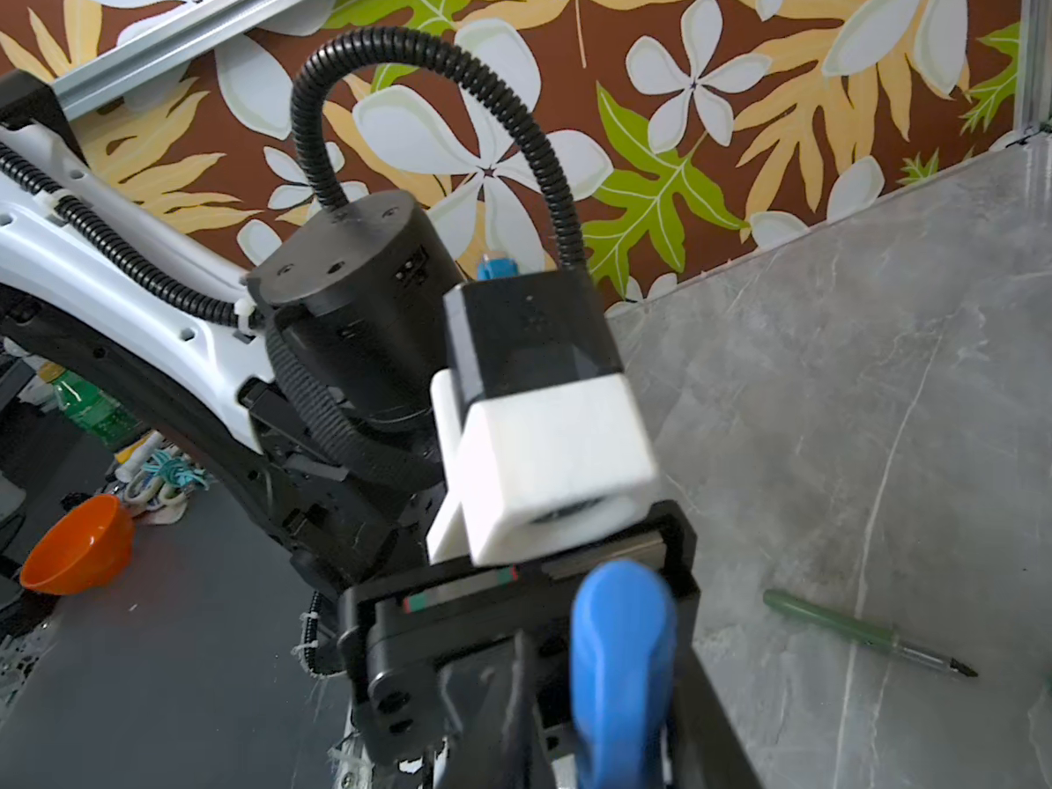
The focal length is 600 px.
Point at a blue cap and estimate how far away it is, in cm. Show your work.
Position in the image: (622, 608)
Endpoints: (573, 715), (665, 715)
Apparent size = 665 - 573 = 92 px
True size ≈ 1.2 cm
Distance from the camera = focal length × true size / apparent size = 600 × 1.2 / 92 = 7.8 cm
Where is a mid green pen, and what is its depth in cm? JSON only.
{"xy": [869, 634], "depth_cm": 36.1}
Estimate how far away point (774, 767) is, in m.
0.340
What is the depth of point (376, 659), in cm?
14.3
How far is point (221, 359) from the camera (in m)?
0.264
